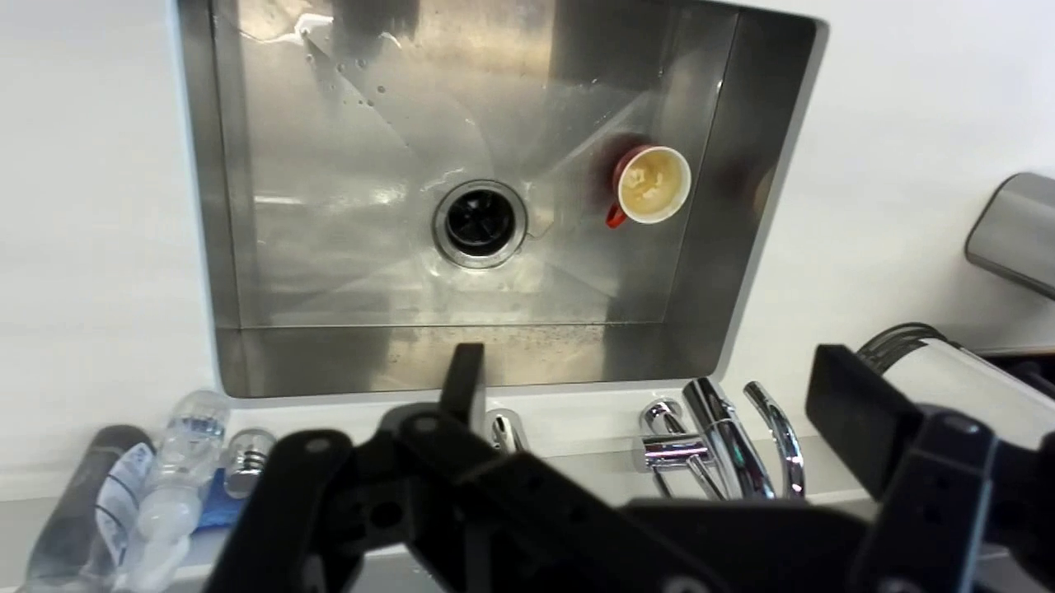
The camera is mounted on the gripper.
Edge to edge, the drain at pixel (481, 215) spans 4.5 inches.
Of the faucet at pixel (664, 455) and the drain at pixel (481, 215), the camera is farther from the drain.
